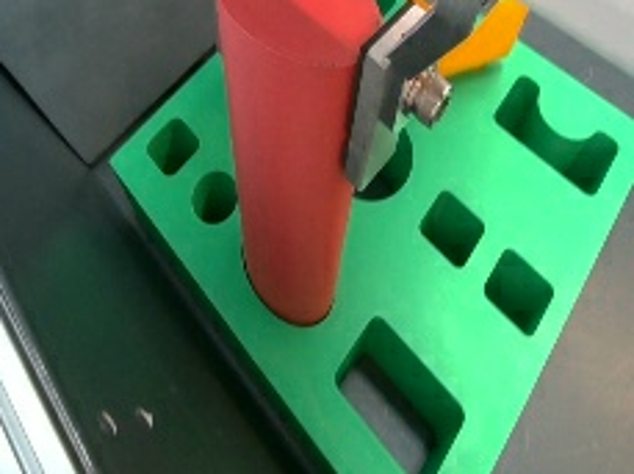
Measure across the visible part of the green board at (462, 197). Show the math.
True size ~ 24.4 cm
Edge pixels: (249, 358), (597, 97)
Size in pixels = sqrt((597 - 249)**2 + (358 - 97)**2) = 435 px
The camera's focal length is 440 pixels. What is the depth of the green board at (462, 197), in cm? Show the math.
Depth = focal length * true size / size in pixels = 440 * 24.4 / 435 = 24.7 cm
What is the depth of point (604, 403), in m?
0.245
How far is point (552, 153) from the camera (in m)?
0.273
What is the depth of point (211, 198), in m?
0.270
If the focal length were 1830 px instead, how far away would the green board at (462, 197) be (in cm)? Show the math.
Depth = focal length * true size / size in pixels = 1830 * 24.4 / 435 = 102.6 cm
